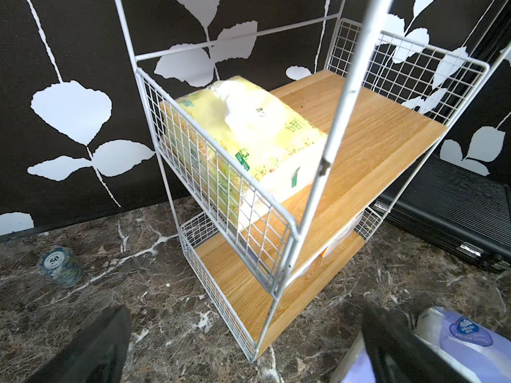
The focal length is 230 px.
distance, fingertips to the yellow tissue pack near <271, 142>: 11.5 centimeters
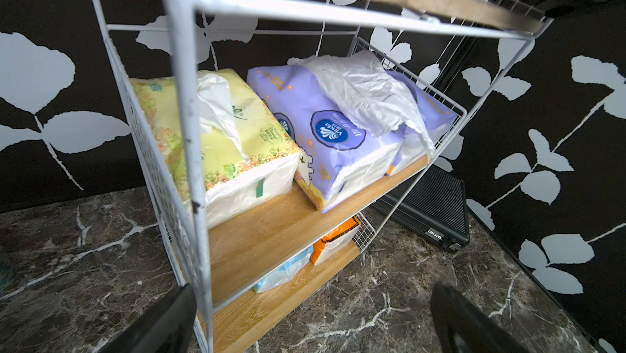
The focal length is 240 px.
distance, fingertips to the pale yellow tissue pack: 9.2 centimeters
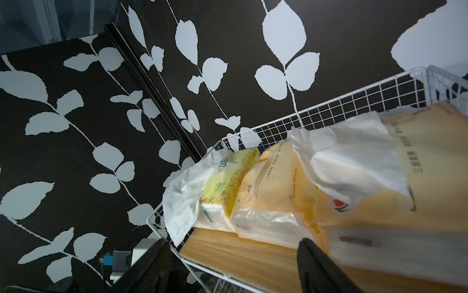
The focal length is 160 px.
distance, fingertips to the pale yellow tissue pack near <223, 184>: 12.0 centimeters
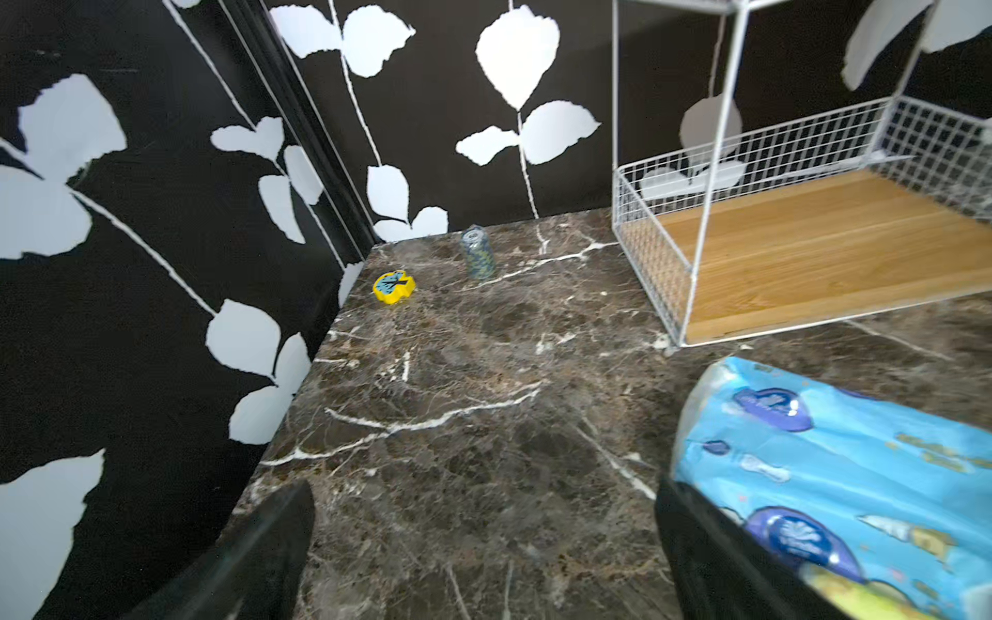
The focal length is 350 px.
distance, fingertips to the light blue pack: 24.0 centimeters
